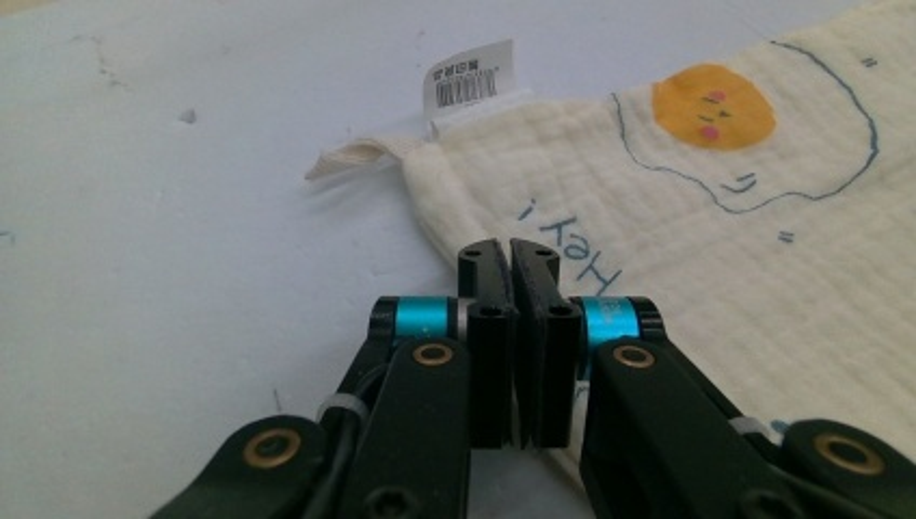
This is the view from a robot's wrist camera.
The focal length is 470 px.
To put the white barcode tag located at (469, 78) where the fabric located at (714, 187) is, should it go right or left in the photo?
right
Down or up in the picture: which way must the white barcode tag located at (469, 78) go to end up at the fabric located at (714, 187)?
down
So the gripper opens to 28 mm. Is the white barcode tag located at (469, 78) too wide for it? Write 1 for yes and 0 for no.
0
